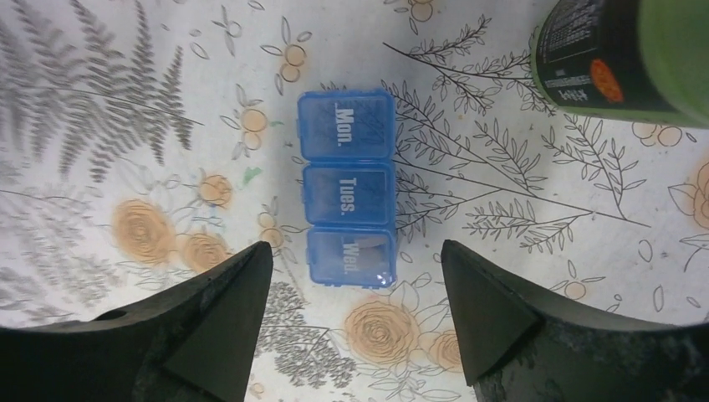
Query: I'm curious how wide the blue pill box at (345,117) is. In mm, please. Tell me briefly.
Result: 27 millimetres, roughly.
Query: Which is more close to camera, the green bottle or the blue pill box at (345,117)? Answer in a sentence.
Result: Pretty sure it's the green bottle.
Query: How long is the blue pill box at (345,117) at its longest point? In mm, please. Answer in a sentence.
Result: That's around 40 millimetres.
